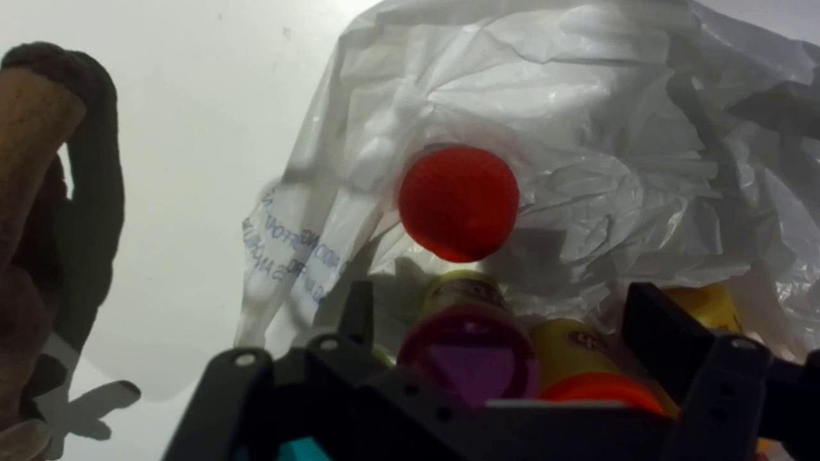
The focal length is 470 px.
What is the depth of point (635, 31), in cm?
14.5
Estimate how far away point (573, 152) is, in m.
0.183
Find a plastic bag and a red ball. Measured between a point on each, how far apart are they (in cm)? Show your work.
Plastic bag: at (639, 101), depth ≈ 16.6 cm
Red ball: at (459, 186), depth ≈ 16.4 cm
Difference across the image ≈ 7.0 cm
Depth difference = 16.6 - 16.4 = 0.2 cm
Straight-line distance = √(difference across the image² + depth difference²) = √(7.0² + 0.2²) = 7.0 cm
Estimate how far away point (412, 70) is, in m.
0.157
